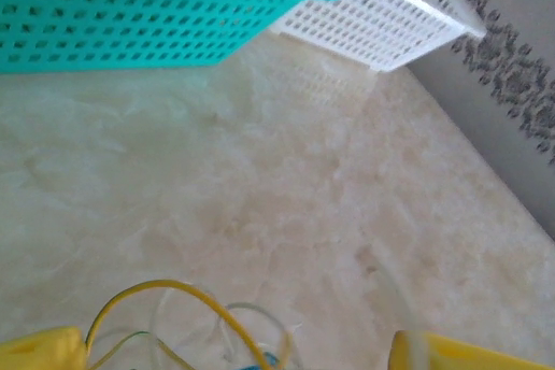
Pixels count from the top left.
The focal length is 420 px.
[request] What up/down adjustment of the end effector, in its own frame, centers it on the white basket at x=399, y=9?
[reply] up by 5.7 cm
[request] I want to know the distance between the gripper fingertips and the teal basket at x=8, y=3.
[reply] 16.8 cm
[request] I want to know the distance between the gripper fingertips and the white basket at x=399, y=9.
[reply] 37.9 cm
